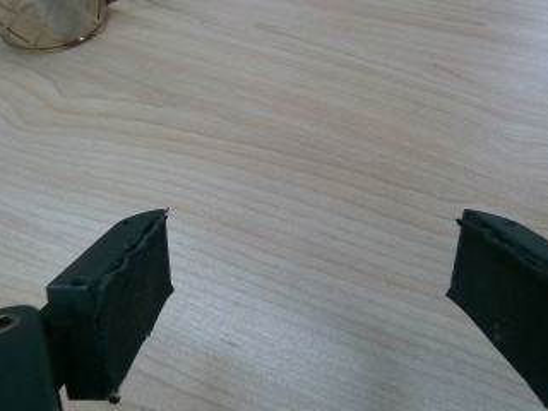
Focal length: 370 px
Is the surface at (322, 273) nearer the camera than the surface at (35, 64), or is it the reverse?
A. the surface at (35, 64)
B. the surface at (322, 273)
B

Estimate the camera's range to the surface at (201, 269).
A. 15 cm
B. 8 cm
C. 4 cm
A

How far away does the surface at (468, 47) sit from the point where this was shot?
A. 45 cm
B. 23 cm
B

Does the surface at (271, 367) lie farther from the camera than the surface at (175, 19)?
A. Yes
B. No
B

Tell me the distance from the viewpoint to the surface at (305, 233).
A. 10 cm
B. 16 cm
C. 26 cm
B

